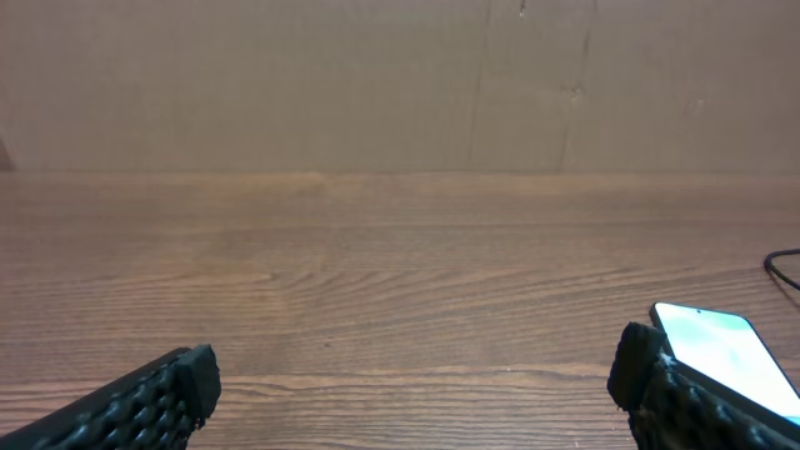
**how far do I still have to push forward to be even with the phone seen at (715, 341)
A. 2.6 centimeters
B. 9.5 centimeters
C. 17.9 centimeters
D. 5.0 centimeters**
C.

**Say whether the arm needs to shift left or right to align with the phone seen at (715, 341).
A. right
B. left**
A.

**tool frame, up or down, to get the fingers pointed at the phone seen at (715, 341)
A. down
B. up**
A.

